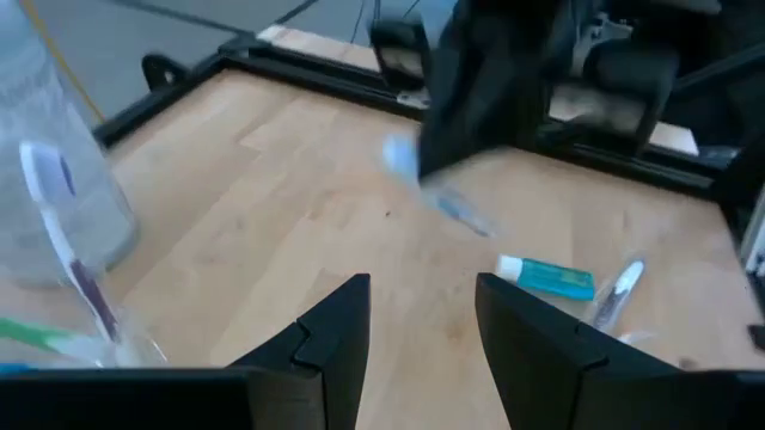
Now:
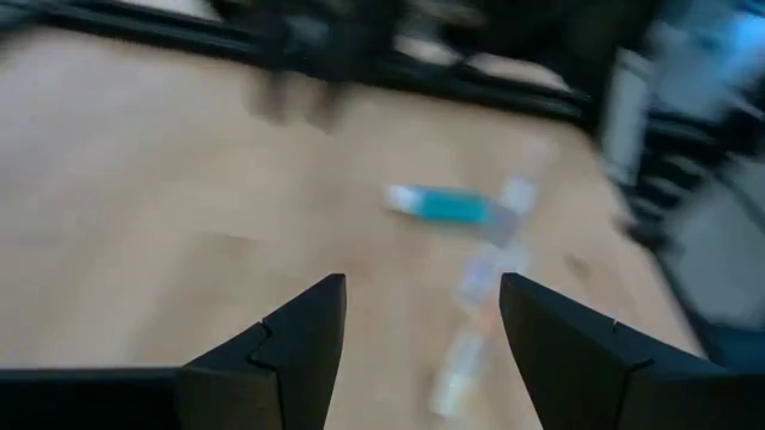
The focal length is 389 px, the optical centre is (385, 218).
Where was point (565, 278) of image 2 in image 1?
hidden
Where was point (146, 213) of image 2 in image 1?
[287, 247]
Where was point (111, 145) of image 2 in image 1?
[266, 181]
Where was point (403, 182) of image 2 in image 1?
[510, 248]
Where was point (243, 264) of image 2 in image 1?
hidden
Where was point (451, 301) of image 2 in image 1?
hidden
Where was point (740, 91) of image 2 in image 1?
out of view
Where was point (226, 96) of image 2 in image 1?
[359, 141]
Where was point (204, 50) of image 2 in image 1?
[346, 95]
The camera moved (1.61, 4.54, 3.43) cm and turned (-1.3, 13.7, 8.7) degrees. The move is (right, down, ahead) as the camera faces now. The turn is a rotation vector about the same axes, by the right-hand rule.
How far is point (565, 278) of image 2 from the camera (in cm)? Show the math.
Match in image 1: hidden, so can't triangulate
Depth ≈ 33.9 cm
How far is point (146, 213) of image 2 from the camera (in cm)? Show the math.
Match in image 1: (287, 247)
Lens distortion: small
With the camera's turn undone = (287, 247) rotated by (1.3, -13.7, -8.7) degrees = (186, 264)
Shift in y = 264 - 213 = 51 px
Pixels from centre = 264 - 218 = 46 px
Depth = (focal length × move down - pixels from centre × move ahead) / shift = (389 × 4.54 - 46 × 3.43) / 51 = (1766.06 - 157.78) / 51 = 1608.28 / 51 = 31.5 cm
